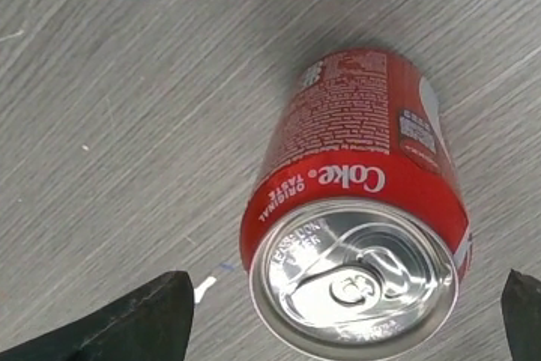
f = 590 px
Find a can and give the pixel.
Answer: (355, 206)
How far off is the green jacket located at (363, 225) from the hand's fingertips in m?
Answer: There isn't a green jacket in this view.
